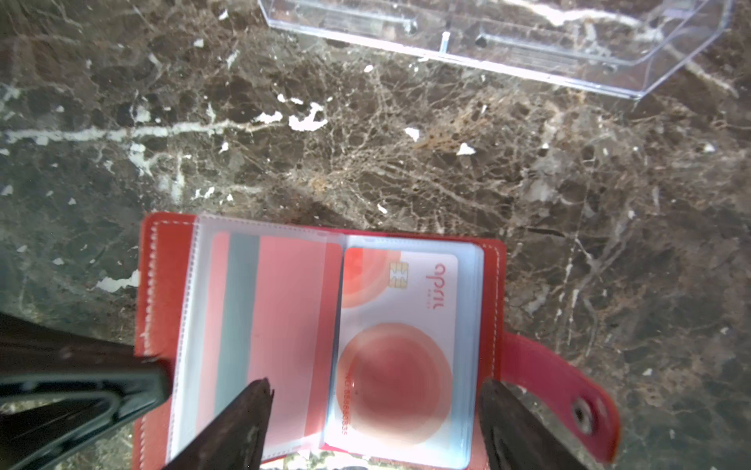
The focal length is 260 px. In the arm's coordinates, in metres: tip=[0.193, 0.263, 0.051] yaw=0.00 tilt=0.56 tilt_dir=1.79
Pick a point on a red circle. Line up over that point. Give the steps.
Red circle: pixel (397, 329)
Going straight down, the gripper lands at: (378, 364)
Gap right in the picture ≈ 0.009 m
Gap up in the picture ≈ 0.015 m
Picture right, in the arm's axes = (cos(yaw), sin(yaw)) = (cos(0.00), sin(0.00)) = (1.000, 0.000)
Picture up, in the arm's axes = (-sin(yaw), cos(yaw)) = (0.000, 1.000)
Move = gap right × picture right + gap up × picture up = 0.009 × (1.000, 0.000) + 0.015 × (0.000, 1.000) = (0.009, 0.015) m
Target = tip + move = (0.193, 0.263) + (0.009, 0.015) = (0.202, 0.278) m
Distance to move = √(0.009² + 0.015²) = 0.017 m
Lined up before the move (within 0.02 m)? 0.017 < 0.02, so yes
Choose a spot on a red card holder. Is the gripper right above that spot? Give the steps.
Red card holder: pixel (159, 259)
Going straight down, the gripper lands at: (378, 364)
Gap right in the picture ≈ -0.072 m
Gap up in the picture ≈ 0.045 m
Picture right, in the arm's axes = (cos(yaw), sin(yaw)) = (cos(0.00), sin(0.00)) = (1.000, 0.000)
Picture up, in the arm's axes = (-sin(yaw), cos(yaw)) = (0.000, 1.000)
Move = gap right × picture right + gap up × picture up = -0.072 × (1.000, 0.000) + 0.045 × (0.000, 1.000) = (-0.072, 0.045) m
Target = tip + move = (0.193, 0.263) + (-0.072, 0.045) = (0.121, 0.308) m
Distance to move = √((-0.072)² + 0.045²) = 0.085 m
Lined up (within 0.02 m)? 0.085 ≥ 0.02, so no
